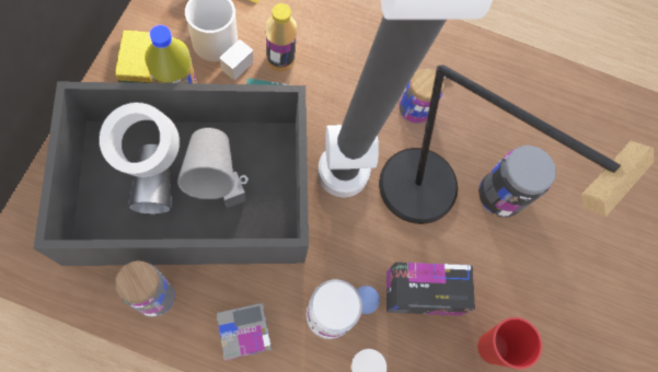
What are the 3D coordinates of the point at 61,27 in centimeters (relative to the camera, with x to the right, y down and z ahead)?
(-56.8, -33.6, 126.6)

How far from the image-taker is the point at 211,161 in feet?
2.907

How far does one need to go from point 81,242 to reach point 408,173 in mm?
525

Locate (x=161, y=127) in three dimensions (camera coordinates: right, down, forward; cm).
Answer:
(-25.0, -8.7, 89.2)

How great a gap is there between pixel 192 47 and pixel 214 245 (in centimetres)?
41.9

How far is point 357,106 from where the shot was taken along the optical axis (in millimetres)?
701

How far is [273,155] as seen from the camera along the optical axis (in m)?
1.029

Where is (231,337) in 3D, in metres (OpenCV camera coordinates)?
(-0.146, 0.226, 0.903)

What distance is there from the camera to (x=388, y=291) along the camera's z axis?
960 mm

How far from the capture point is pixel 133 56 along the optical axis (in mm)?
1041

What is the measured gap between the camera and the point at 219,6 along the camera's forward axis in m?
1.052

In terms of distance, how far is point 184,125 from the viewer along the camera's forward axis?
103.3 cm

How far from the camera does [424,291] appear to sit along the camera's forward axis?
2.955 feet

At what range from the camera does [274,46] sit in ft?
3.318

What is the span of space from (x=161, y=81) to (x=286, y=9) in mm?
229
